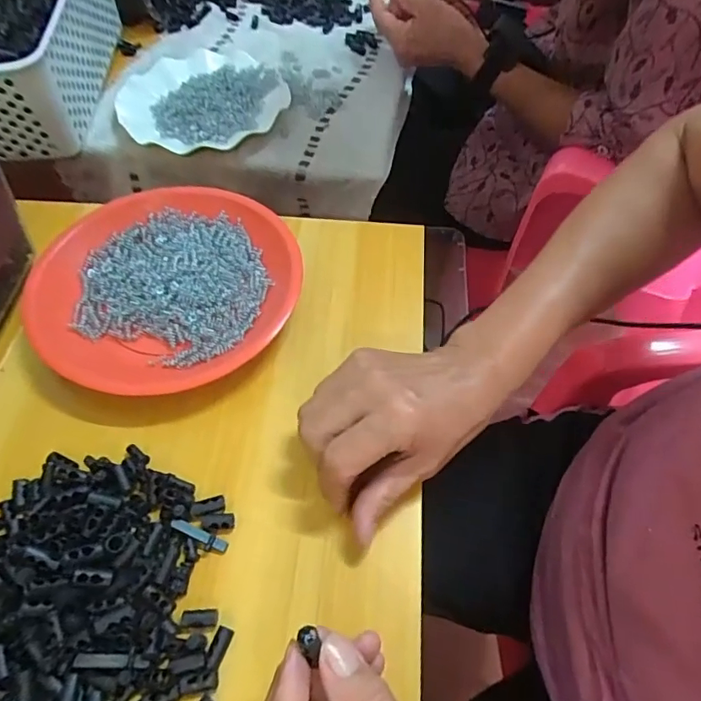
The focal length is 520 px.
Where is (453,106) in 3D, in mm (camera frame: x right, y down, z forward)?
(154, -366, 786)

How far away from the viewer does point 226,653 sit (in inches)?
10.76

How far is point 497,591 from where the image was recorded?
0.433 m

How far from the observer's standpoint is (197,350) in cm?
37.2

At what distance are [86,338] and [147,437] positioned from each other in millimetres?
94

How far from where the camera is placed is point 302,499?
321 millimetres

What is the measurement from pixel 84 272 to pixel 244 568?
0.846 ft

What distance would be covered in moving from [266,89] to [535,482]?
50.8 centimetres

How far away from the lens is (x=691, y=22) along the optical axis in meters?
0.418

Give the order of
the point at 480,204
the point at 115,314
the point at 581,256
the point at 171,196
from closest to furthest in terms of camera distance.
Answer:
the point at 581,256 → the point at 115,314 → the point at 171,196 → the point at 480,204

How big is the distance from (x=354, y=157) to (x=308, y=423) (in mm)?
355

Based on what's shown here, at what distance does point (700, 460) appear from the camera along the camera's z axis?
8.84 inches

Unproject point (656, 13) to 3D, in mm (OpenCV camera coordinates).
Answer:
(244, -269, 417)

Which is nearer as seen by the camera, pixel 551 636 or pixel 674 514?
pixel 674 514

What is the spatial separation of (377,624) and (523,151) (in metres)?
0.560

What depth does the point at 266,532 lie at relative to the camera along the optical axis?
311 mm

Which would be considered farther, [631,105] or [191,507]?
[631,105]

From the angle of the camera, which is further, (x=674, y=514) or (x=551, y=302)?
(x=551, y=302)

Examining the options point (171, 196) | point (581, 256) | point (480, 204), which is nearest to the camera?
point (581, 256)

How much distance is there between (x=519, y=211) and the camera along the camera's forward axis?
638mm

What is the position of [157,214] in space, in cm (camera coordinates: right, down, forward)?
(-16.1, -11.3, 43.7)

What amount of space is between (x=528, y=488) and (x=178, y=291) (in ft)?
1.066

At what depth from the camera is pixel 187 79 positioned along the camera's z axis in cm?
62.6
